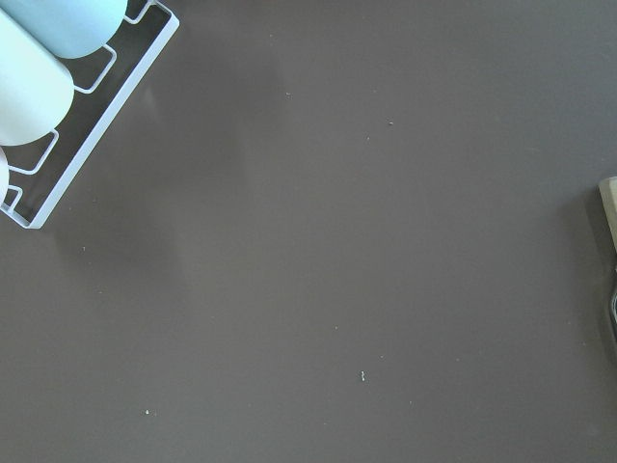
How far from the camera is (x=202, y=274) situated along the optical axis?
0.381 m

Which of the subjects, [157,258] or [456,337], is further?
[157,258]

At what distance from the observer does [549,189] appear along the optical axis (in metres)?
0.352

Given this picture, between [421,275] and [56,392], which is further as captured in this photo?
[56,392]

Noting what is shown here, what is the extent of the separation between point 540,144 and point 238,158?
0.801 ft

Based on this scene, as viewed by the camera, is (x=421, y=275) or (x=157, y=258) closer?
(x=421, y=275)

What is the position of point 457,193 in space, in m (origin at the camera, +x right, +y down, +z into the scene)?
(0.119, -0.033, 0.360)

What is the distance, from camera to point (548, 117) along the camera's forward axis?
1.162ft

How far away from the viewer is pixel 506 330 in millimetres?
351

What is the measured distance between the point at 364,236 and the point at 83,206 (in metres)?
0.248

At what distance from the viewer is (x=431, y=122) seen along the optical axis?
0.364m

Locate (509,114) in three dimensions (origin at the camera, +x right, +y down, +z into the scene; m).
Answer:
(0.160, -0.096, 0.358)

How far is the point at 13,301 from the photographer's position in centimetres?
40.0

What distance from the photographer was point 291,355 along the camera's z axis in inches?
14.56

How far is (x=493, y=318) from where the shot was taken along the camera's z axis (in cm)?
35.3

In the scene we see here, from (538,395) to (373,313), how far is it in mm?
140

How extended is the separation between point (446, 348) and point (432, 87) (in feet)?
0.692

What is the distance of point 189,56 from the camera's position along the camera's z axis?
39.0 centimetres

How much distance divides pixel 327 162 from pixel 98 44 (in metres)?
0.190

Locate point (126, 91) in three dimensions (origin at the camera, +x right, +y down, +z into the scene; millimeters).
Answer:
(-160, -126, 394)

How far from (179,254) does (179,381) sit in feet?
0.353
